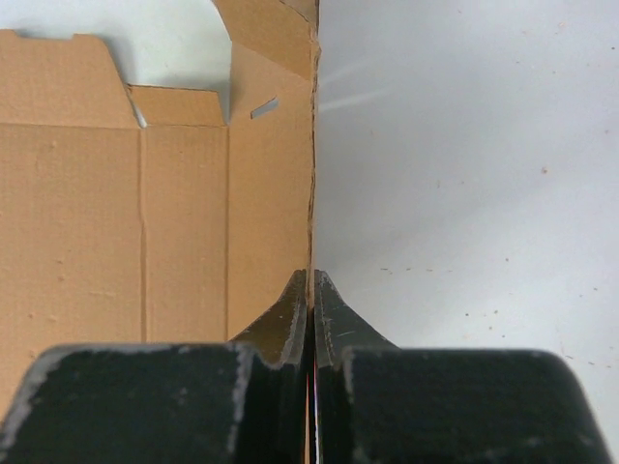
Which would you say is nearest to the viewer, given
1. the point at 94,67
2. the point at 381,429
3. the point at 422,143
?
the point at 381,429

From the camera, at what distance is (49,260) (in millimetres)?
221

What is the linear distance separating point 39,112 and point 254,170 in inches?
4.89

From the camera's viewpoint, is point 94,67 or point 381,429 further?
point 94,67

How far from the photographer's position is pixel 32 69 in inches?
8.47

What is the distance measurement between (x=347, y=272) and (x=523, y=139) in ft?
0.510

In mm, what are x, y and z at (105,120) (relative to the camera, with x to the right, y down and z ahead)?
(-121, -66, 222)

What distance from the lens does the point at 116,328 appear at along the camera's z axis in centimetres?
23.0

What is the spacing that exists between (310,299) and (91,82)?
19.8 cm

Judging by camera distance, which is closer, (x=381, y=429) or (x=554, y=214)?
(x=381, y=429)

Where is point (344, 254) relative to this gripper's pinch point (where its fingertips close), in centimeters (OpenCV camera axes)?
(2.1, -0.4, 10.8)

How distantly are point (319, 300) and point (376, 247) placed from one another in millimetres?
156

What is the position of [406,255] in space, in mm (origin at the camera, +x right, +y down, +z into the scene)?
(63, 14, 264)

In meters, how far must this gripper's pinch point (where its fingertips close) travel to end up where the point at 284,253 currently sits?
0.090

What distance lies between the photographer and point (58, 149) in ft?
0.717

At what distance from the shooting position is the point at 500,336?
0.279 m

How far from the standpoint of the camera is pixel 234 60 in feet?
0.773

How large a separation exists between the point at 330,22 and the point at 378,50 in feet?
0.117

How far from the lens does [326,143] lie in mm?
250

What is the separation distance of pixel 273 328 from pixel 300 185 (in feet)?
0.509

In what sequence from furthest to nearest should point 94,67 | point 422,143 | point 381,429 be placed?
point 422,143 > point 94,67 > point 381,429

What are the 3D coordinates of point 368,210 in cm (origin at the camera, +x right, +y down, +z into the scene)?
(3.6, -1.6, 25.8)

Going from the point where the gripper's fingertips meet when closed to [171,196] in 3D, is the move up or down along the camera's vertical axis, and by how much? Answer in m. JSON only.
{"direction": "up", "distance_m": 0.040}

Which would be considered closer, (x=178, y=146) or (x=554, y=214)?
(x=178, y=146)

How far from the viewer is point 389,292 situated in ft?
0.866

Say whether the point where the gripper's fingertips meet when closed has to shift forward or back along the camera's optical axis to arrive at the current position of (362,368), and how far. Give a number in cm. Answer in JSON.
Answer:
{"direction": "back", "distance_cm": 11.4}

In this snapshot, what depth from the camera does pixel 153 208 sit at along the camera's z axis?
0.752 feet
